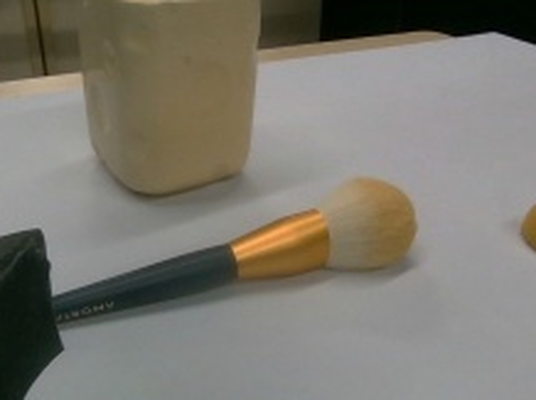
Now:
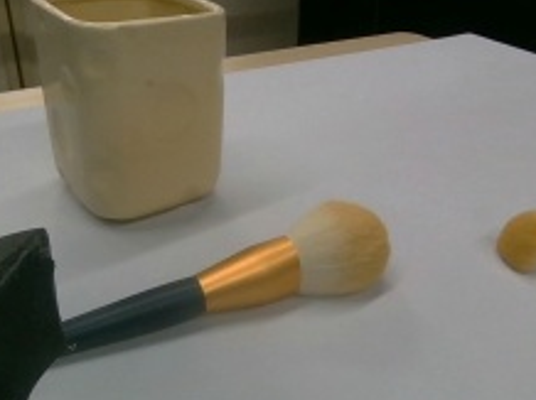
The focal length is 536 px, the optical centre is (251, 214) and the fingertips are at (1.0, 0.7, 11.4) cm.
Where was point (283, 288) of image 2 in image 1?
[313, 258]
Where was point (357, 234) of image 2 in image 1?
[386, 209]
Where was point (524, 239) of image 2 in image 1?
out of view
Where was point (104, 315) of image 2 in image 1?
[139, 276]
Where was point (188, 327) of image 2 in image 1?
[219, 293]
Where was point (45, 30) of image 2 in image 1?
[88, 7]
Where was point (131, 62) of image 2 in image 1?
[171, 38]
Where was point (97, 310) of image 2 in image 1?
[132, 272]
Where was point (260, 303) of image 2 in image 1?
[290, 273]
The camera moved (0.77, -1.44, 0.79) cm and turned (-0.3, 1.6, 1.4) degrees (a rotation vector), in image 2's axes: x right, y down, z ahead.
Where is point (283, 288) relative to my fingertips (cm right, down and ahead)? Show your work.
In image 1: (313, 258)
Lens distortion: small
Without the rotation = (313, 258) rotated by (0.3, -1.6, -1.4) degrees = (299, 254)
Shift in y = 254 - 288 = -34 px
Pixels from centre = 254 - 214 = 40 px
Depth = (focal length · move down - pixels from centre · move ahead) / shift = (536 · (-1.44) - 40 · 0.79) / (-34) = (-771.84 - 31.6) / (-34) = -803.44 / (-34) = 23.6 cm
Right of the camera = (x - centre x) · depth / focal length = (283 - 251) · 23.6 / 536 = 1.4 cm
Down from the camera = (y - centre y) · depth / focal length = (288 - 214) · 23.6 / 536 = 3.3 cm
From the fingertips = (right, down, depth) - fingertips = (1.4, 3.3, 23.6) - (1.0, 0.7, 11.4) = (0.4, 2.6, 12.2) cm
Between the fingers? no
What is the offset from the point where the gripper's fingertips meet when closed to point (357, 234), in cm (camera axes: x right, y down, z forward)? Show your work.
In image 1: (386, 209)
Lens distortion: small
Without the rotation = (386, 209) rotated by (0.3, -1.6, -1.4) degrees = (370, 203)
Shift in y = 203 - 234 = -31 px
Pixels from centre = 203 - 214 = -11 px
Depth = (focal length · move down - pixels from centre · move ahead) / shift = (536 · (-1.44) - (-11) · 0.79) / (-31) = (-771.84 - (-8.69)) / (-31) = -763.15 / (-31) = 24.6 cm
Right of the camera = (x - centre x) · depth / focal length = (357 - 251) · 24.6 / 536 = 4.9 cm
Down from the camera = (y - centre y) · depth / focal length = (234 - 214) · 24.6 / 536 = 0.9 cm
From the fingertips = (right, down, depth) - fingertips = (4.9, 0.9, 24.6) - (1.0, 0.7, 11.4) = (3.9, 0.2, 13.2) cm
Between the fingers? no
